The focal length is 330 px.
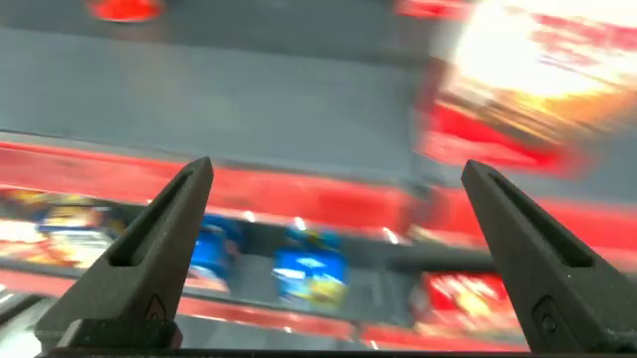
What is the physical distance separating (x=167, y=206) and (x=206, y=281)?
44.4 centimetres

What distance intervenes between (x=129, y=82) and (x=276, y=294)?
375 mm

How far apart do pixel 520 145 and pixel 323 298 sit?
37.5 cm

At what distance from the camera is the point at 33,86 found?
10.73 inches

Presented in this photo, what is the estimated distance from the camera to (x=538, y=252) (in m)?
0.082

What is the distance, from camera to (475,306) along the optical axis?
0.448 m

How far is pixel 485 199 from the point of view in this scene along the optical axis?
110 millimetres

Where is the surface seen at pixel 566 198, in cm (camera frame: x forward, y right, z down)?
(22.8, 17.8, 1.4)

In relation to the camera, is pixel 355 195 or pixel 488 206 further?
pixel 355 195

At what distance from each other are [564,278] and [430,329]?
0.494 m

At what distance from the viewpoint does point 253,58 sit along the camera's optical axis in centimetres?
31.7

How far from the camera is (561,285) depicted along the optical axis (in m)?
0.074

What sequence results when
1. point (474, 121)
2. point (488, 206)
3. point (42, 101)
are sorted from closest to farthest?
point (488, 206), point (474, 121), point (42, 101)

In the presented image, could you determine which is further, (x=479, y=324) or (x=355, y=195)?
(x=479, y=324)

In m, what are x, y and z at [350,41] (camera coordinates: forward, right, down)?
(0.339, 0.036, -0.144)

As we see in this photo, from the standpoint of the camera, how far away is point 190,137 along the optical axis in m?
0.255

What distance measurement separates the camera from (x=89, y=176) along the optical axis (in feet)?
0.812
